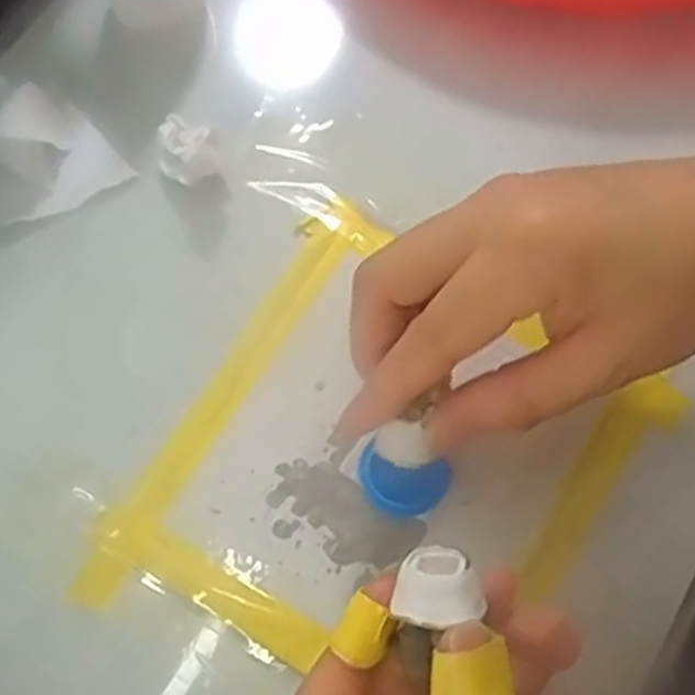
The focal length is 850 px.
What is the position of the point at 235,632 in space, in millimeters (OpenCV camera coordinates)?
(-36, 91, 269)

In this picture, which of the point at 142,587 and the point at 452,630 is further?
the point at 142,587

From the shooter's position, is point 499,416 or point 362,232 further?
point 362,232

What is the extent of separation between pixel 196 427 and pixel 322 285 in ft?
0.23

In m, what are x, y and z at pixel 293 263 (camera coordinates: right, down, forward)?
(-0.020, -0.032, 0.322)

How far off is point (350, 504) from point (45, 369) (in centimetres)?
12.0

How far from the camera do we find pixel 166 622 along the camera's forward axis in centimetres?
26.7

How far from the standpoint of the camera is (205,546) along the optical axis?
0.910 ft

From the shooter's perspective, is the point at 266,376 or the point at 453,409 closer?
the point at 453,409

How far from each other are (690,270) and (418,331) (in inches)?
2.77

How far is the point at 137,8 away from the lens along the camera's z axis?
0.35 m

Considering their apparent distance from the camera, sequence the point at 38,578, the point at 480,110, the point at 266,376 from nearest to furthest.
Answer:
the point at 38,578 → the point at 266,376 → the point at 480,110

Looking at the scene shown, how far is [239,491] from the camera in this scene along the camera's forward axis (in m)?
0.29

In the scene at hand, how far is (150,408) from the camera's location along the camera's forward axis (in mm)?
299

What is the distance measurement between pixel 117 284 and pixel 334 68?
0.424 ft

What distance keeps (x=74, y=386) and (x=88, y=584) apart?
2.77 inches

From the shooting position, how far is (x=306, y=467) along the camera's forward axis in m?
0.29

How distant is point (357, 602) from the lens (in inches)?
8.53

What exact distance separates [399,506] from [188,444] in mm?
76

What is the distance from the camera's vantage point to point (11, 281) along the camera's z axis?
1.033 feet

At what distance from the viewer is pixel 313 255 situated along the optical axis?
1.057 feet

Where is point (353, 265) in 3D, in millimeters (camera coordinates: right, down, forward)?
(2, -31, 319)

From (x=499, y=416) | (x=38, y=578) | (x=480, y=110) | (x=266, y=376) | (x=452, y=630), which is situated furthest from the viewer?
(x=480, y=110)
